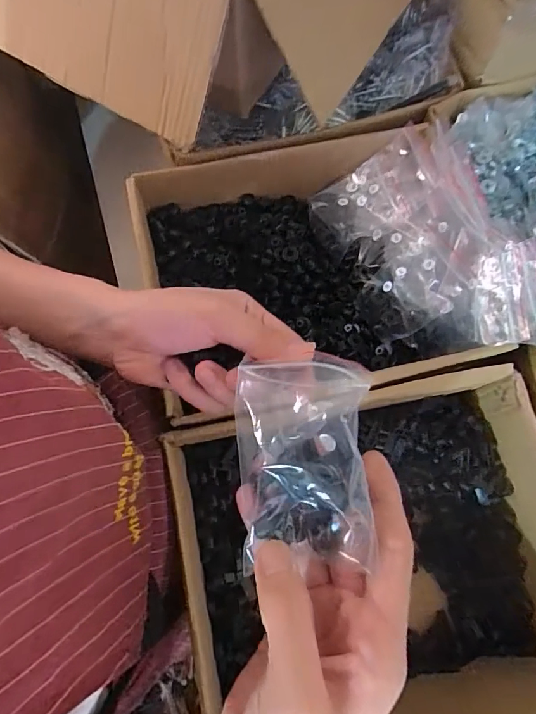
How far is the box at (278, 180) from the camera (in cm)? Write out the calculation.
Endpoints: (130, 177), (399, 130)
True size: about 26.8 cm
Size in pixels = sqrt((399 - 130)^2 + (177 - 130)^2) = 273 px
Focal length: about 420 px
Depth = focal length * true size / size in pixels = 420 * 26.8 / 273 = 41.2 cm
